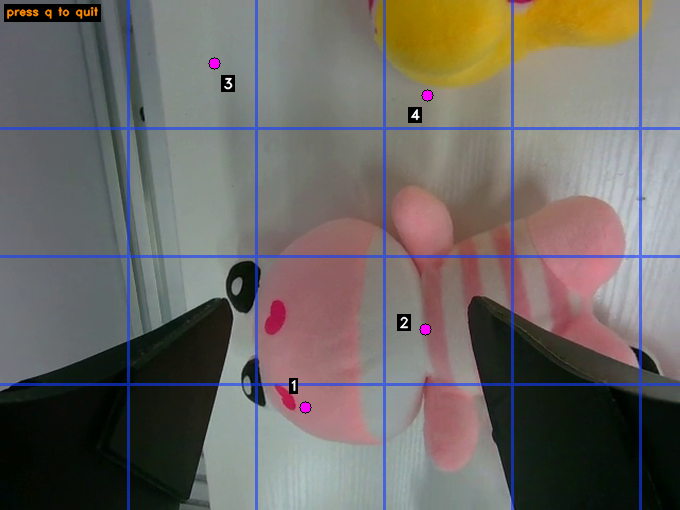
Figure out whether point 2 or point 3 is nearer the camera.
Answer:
It's point 2.
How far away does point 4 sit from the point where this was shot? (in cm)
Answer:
Around 22 cm.
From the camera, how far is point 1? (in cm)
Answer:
I'd say 19 cm.
